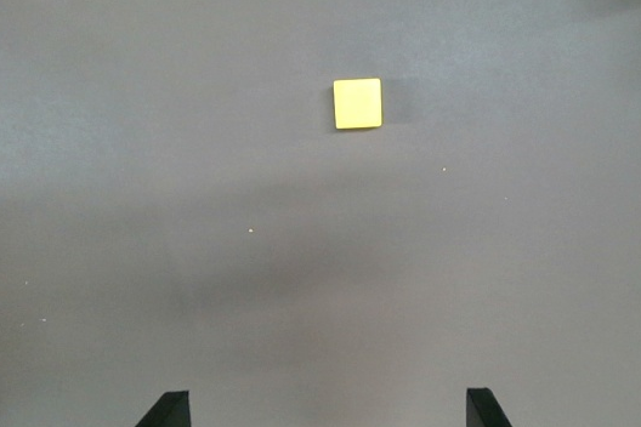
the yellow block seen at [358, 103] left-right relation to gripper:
right
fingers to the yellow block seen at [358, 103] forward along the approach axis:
13.8 in
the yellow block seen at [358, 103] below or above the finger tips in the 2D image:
above
